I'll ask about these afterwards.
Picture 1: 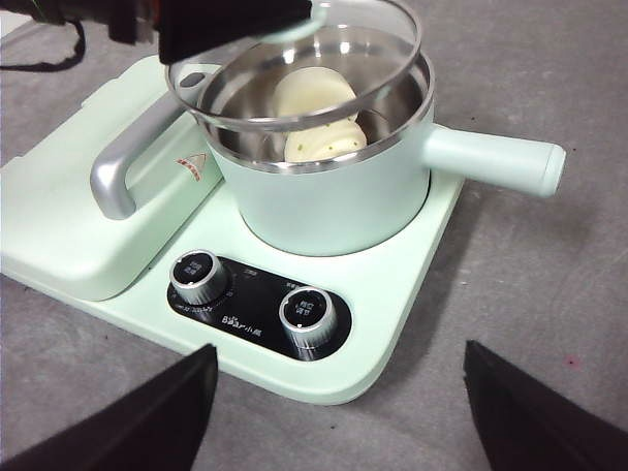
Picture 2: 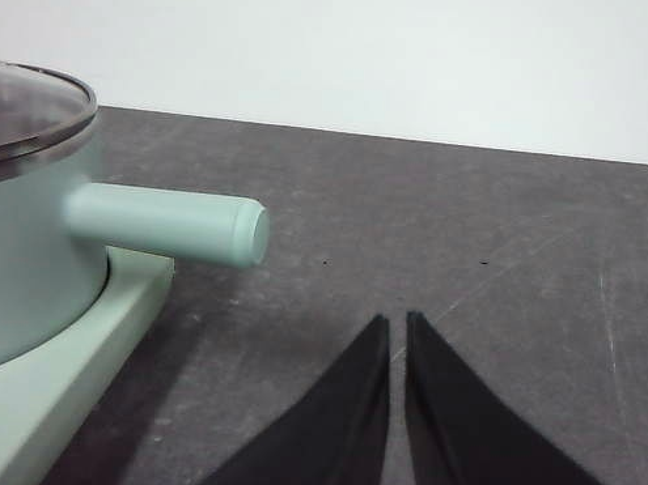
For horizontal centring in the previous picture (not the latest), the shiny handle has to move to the left.
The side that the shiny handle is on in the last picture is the left.
